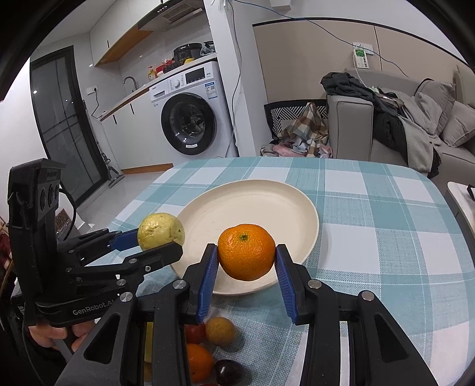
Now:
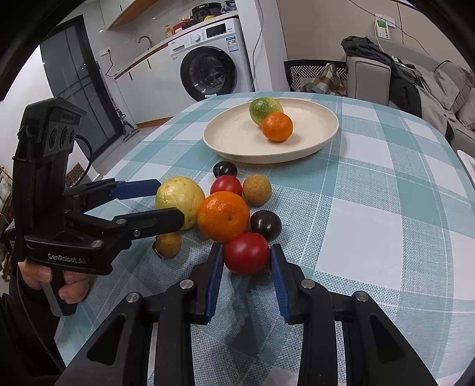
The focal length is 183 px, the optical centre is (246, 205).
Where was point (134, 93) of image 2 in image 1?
[119, 139]
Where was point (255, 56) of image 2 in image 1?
[234, 103]
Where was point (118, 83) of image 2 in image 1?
[103, 126]
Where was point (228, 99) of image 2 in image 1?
[201, 169]
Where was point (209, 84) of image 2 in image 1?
[190, 133]
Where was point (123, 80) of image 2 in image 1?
[108, 123]
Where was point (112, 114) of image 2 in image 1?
[97, 158]
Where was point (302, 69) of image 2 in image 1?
[283, 112]
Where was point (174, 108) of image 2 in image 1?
[156, 156]
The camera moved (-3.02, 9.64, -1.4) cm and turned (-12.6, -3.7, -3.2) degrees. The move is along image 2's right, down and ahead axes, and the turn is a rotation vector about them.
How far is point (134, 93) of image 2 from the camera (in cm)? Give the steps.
Match in image 1: (119, 139)
Lens distortion: too large to triangulate
Depth ~ 157.5 cm
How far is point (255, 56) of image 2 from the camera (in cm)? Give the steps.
Match in image 1: (234, 103)
Lens distortion: too large to triangulate
Depth ~ 91.2 cm
